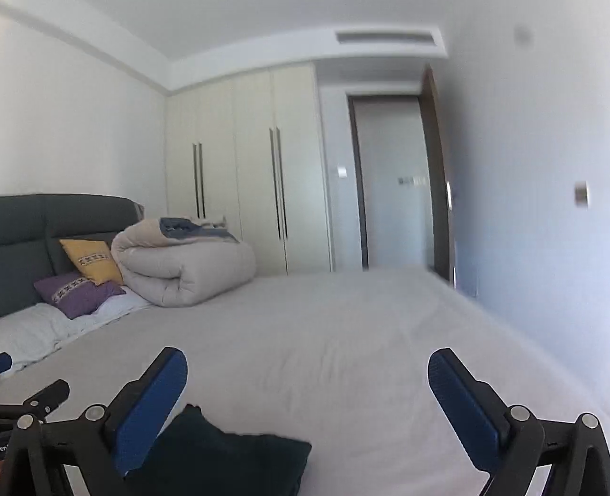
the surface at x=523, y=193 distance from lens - 52.2 in
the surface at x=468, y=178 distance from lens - 77.3 in
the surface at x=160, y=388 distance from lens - 3.1 in
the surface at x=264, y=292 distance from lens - 57.8 in
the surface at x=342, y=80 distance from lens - 110.8 in
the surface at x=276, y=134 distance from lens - 101.6 in
